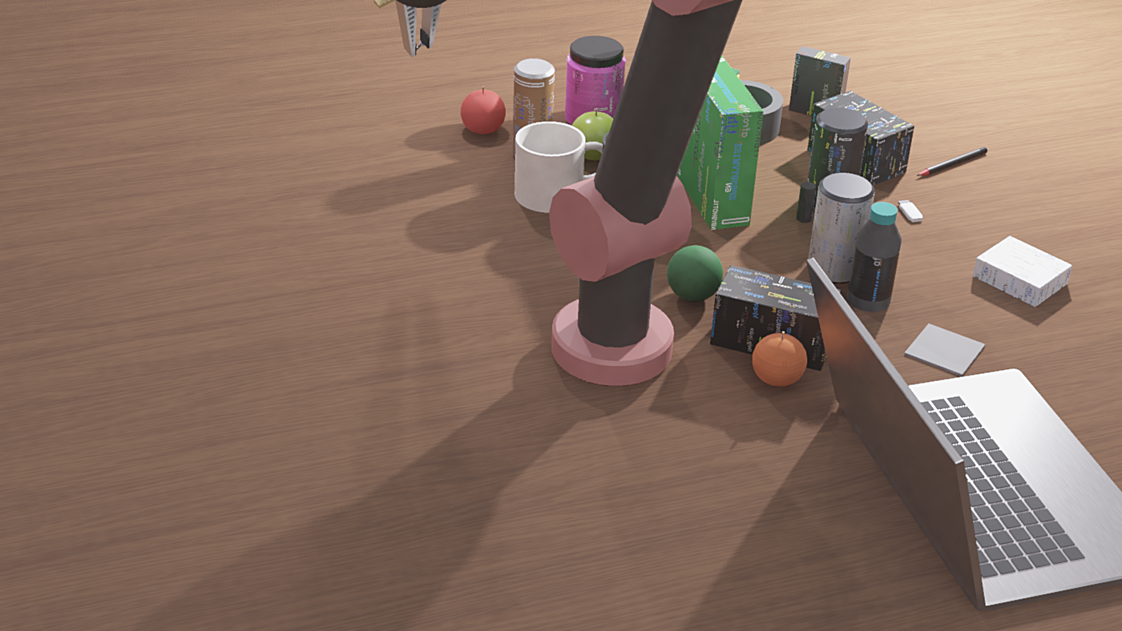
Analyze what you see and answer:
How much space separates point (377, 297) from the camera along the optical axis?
1955 mm

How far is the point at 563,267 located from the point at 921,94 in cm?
71.6

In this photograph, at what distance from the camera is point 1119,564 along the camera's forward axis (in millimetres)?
1608

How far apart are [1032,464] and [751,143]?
0.548m

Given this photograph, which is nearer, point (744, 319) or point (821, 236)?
point (744, 319)

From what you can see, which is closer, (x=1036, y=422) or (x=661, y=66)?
(x=661, y=66)

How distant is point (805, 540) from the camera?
5.374ft

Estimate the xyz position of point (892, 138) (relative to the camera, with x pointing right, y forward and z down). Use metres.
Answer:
(0.438, 2.181, -0.233)

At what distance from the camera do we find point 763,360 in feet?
5.948

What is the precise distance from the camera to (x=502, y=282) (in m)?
1.990

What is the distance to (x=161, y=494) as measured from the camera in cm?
166.0

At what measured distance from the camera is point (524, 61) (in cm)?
217.5

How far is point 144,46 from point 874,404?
134.1 centimetres

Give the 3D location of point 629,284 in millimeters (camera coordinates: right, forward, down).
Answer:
(74, 1784, -33)

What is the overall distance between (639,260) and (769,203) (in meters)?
0.451

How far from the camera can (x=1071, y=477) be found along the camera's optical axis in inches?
67.39
